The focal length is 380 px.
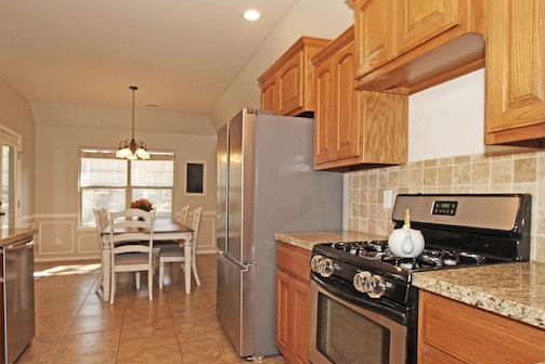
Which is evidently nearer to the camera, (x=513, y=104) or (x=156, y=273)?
(x=513, y=104)

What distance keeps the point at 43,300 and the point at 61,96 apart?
11.3 ft

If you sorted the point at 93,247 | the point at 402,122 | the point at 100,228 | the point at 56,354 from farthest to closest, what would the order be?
1. the point at 93,247
2. the point at 100,228
3. the point at 56,354
4. the point at 402,122

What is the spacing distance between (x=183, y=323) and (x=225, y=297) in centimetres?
69

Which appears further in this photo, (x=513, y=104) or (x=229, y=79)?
(x=229, y=79)

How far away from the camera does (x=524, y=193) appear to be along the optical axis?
1.54 metres

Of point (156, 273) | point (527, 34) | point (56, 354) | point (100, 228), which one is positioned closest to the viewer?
point (527, 34)

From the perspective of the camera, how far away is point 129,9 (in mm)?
3324

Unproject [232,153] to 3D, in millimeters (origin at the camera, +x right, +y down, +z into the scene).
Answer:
(-301, -214, 2869)

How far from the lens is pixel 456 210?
178 cm

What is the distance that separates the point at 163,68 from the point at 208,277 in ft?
9.34

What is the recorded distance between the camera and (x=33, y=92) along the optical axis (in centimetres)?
583

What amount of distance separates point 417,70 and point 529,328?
4.21 feet

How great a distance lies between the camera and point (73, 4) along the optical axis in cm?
326

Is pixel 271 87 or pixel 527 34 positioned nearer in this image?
pixel 527 34

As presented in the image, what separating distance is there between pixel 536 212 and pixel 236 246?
183cm

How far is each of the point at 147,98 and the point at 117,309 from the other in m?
3.56

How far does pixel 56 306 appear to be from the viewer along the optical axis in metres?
3.89

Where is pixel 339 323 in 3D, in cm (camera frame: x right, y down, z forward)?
(30, 64, 169)

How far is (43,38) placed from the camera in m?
3.93

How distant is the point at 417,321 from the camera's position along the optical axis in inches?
49.8

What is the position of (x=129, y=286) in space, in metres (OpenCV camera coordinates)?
(-1.81, 1.33, 4.79)

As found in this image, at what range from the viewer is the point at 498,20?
1296 millimetres
